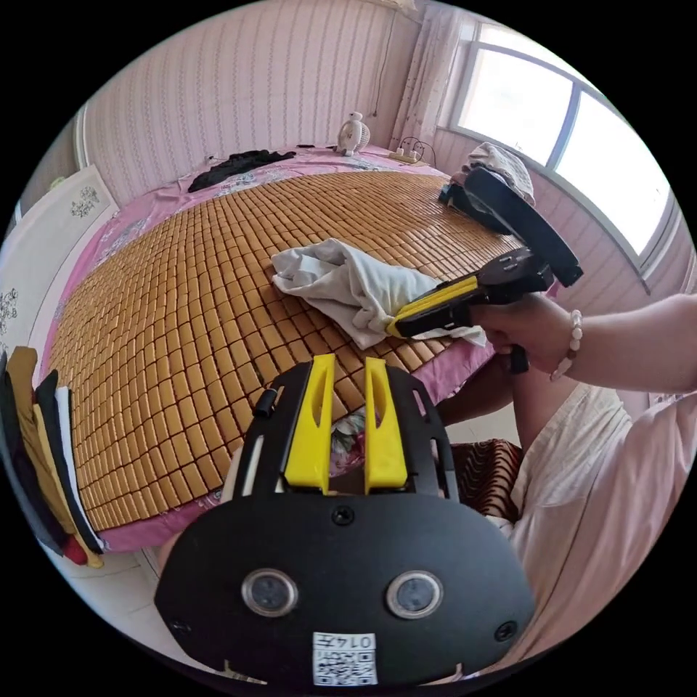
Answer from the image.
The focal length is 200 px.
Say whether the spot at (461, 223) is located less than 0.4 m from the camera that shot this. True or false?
False
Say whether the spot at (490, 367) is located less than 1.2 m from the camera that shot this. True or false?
True
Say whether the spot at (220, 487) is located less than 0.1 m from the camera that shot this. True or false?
False
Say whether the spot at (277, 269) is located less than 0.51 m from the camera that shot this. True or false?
True
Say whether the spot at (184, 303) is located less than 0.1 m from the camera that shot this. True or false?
False
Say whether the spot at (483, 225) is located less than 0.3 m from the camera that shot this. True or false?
False
